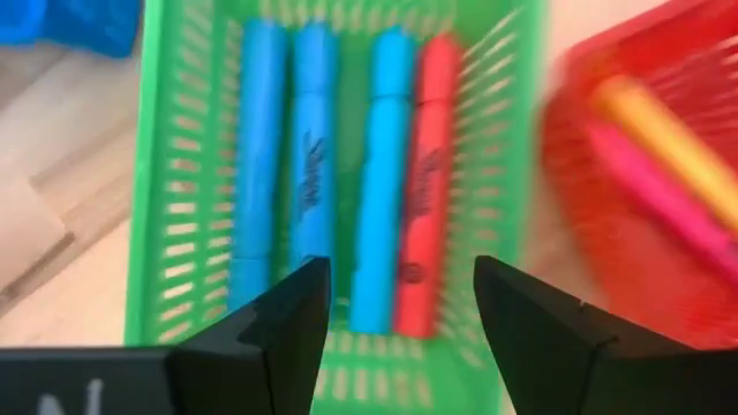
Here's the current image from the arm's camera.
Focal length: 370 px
the blue marker seen at (393, 63) width estimate = 1.6 centimeters
max dimension of the blue marker seen at (393, 63) = 11.7 centimeters
